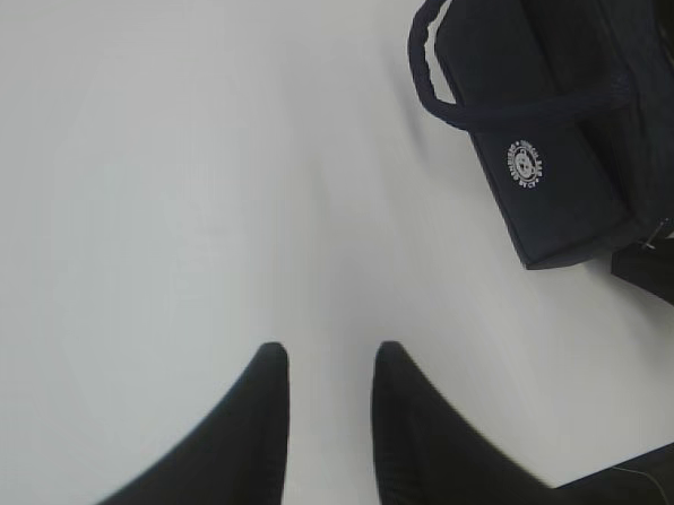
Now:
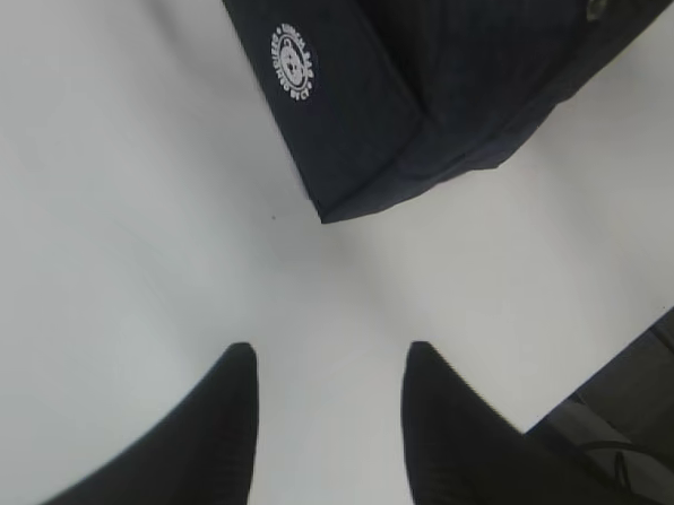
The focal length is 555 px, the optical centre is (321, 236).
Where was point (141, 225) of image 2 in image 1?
[360, 226]
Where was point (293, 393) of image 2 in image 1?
[440, 373]
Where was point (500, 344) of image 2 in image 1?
[616, 386]
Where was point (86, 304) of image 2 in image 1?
[312, 269]
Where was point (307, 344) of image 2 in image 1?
[458, 340]
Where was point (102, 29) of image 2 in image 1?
[365, 93]
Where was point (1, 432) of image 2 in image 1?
[240, 337]
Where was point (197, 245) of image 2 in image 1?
[394, 249]
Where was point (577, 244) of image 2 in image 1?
out of view
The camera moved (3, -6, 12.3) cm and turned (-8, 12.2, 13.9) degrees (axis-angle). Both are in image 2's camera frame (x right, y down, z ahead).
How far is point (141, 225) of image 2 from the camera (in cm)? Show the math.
In image 1: (360, 226)
Lens distortion: small
With the camera's turn undone = (360, 226) rotated by (8, -12.2, -13.9) degrees = (229, 153)
Disparity in x = 229 − 141 = 88 px
Pixels from centre = 229 − 321 = -92 px
Depth = (focal length × move right − pixels from centre × move ahead) / disparity = (555 × 3 − (-92) × 12.3) / 88 = (1665 − (-1131.6)) / 88 = 2796.6 / 88 = 31.8 cm
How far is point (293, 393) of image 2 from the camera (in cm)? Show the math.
In image 1: (440, 373)
Lens distortion: small
With the camera's turn undone = (440, 373) rotated by (8, -12.2, -13.9) degrees = (338, 274)
Disparity in y = 274 − 393 = -119 px
Pixels from centre = 274 − 236 = 38 px
Depth = (focal length × move down − pixels from centre × move ahead) / disparity = (555 × (-6) − 38 × 12.3) / (-119) = (-3330 − 467.4) / (-119) = -3797.4 / (-119) = 31.9 cm
